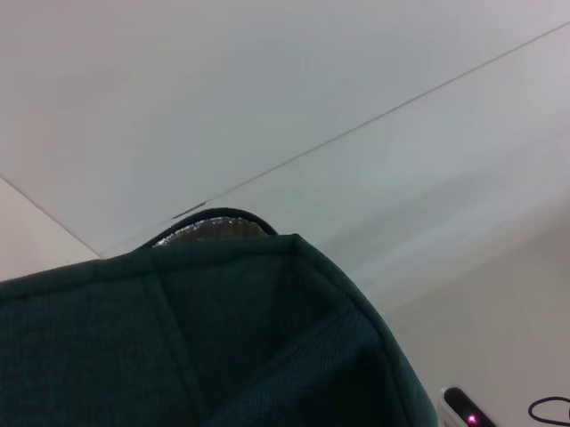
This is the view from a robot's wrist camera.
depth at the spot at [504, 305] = 164.1cm
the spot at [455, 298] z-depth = 166.1cm
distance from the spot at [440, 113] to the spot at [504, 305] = 110.5cm
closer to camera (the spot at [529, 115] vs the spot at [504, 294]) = the spot at [529, 115]
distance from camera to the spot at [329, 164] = 71.3cm
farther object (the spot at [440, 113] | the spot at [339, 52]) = the spot at [440, 113]
